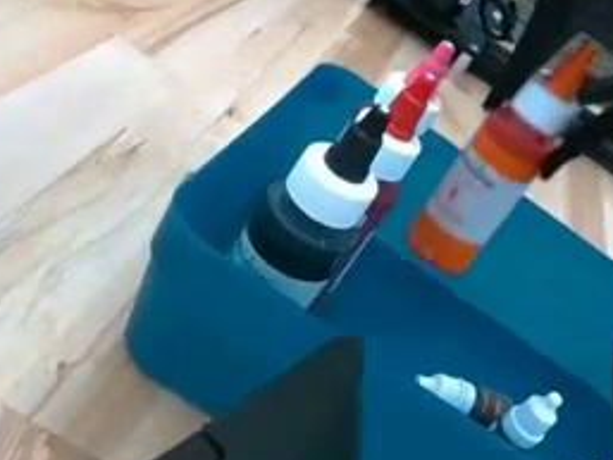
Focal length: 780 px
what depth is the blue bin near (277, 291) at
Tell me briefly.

It's roughly 24.3 cm from the lens.

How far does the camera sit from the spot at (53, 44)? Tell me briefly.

It's about 40.8 cm away.

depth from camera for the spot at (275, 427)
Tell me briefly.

7.7 cm from the camera.

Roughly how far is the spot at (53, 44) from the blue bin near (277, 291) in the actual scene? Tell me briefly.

About 23.1 cm.

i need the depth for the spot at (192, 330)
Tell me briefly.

Its depth is about 26.4 cm.

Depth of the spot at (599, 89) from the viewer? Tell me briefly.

The depth is 30.1 cm.

